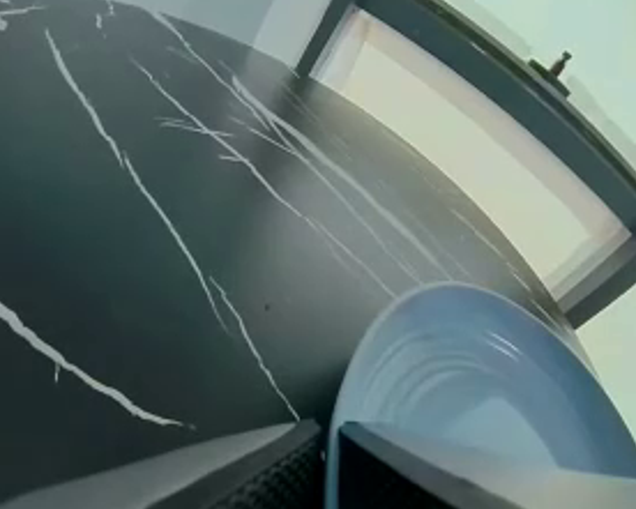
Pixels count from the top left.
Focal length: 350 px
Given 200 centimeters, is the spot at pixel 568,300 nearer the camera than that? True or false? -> True.
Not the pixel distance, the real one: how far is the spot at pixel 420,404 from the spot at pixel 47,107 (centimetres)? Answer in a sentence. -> The spot at pixel 420,404 and the spot at pixel 47,107 sit about 26.1 centimeters from each other.
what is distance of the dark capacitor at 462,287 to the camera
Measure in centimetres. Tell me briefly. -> I don't see a dark capacitor.
